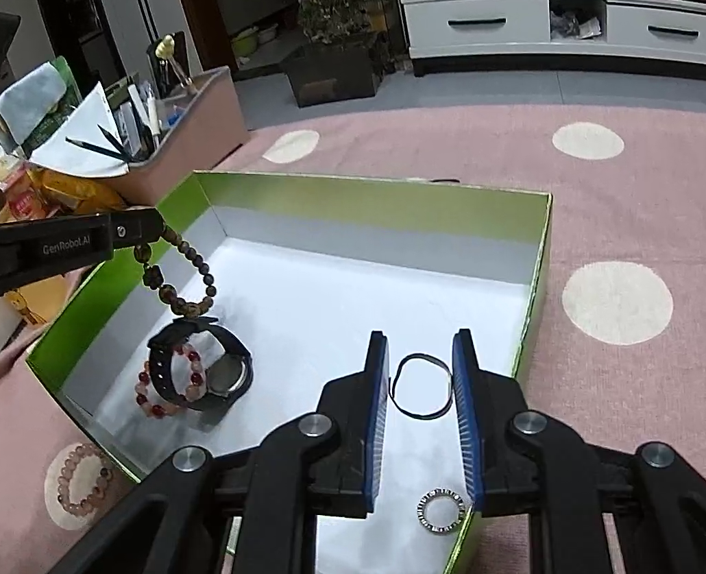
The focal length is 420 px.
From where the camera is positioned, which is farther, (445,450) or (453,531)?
(445,450)

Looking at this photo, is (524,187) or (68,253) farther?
(524,187)

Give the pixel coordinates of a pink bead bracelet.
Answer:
(83, 481)

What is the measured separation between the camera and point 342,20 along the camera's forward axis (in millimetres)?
1640

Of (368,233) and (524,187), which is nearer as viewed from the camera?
(368,233)

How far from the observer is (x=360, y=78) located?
1580 mm

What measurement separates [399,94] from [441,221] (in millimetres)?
1544

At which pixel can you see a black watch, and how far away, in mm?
(210, 374), 261 mm

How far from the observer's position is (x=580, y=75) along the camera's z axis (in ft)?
4.536

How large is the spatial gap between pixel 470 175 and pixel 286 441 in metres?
0.320

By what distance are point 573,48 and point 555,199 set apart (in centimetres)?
152.4

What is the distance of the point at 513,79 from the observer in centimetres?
146.8

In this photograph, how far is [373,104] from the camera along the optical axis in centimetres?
157.5

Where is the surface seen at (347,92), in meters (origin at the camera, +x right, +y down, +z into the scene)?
(-0.044, -0.810, 1.643)

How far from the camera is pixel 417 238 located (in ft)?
0.854

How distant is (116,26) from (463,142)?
309.2cm

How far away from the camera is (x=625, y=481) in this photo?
6.0cm

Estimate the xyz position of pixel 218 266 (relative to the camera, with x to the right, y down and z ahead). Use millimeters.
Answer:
(-114, -15, 346)

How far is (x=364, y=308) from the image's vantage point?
27.5 centimetres

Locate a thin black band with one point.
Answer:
(423, 385)

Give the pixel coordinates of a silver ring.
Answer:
(443, 509)
